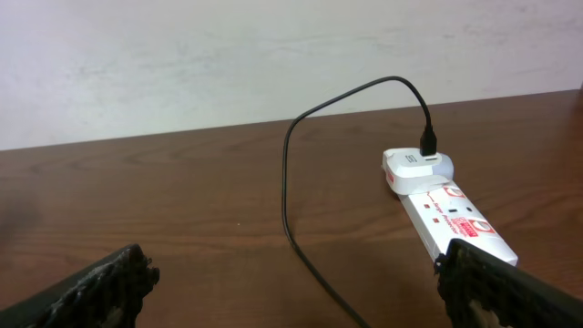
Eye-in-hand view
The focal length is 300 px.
[request] how much do we shift the wrist sideways to center the fingers on the socket near <456, 214>
I need it in metres. No need to be exact.
[reply] I'd say 0.17 meters right.
[request] Determine the axial distance between the fingertips and the socket near <456, 214>. I need it in metres. No need to be exact.
[reply] 0.18 meters or so.
[request] Tell the distance of the fingers tips to the charger near <284, 182>. I need it in metres. No need to be exact.
[reply] My estimate: 0.32 meters.
